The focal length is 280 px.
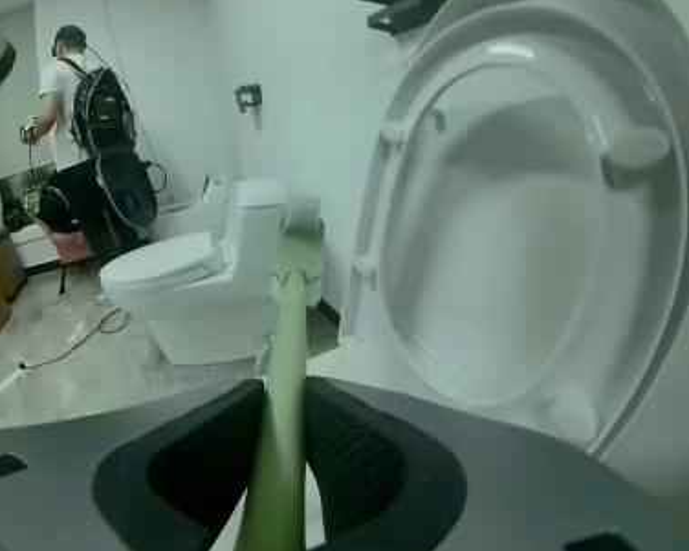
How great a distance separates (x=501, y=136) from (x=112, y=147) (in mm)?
1642

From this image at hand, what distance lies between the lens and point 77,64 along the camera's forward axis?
71.3cm

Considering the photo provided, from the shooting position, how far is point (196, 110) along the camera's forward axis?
5.948 ft

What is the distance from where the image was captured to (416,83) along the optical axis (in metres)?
0.28

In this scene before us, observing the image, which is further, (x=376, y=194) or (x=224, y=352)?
(x=224, y=352)

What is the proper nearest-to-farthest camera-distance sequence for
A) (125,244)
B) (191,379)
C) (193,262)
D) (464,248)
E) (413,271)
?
1. (464,248)
2. (413,271)
3. (193,262)
4. (191,379)
5. (125,244)

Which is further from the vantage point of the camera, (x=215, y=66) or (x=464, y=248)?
(x=215, y=66)

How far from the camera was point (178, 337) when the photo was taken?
916mm

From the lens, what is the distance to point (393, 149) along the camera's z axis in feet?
1.08

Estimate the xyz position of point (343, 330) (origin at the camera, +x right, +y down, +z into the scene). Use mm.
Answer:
(0, 97, 489)

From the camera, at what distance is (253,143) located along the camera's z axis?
1465 mm

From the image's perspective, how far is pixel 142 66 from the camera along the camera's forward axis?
4.723 feet

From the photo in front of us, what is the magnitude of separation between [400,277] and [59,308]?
1.98m

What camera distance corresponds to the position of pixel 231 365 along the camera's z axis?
1.01 meters

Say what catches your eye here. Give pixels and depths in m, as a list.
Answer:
- raised lid [546, 218]: 0.247 m
- handle [273, 456]: 0.089 m

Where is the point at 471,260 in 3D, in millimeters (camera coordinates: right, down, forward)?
(159, -16, 341)

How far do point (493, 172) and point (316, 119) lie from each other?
2.542 ft

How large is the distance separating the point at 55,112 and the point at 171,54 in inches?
51.49
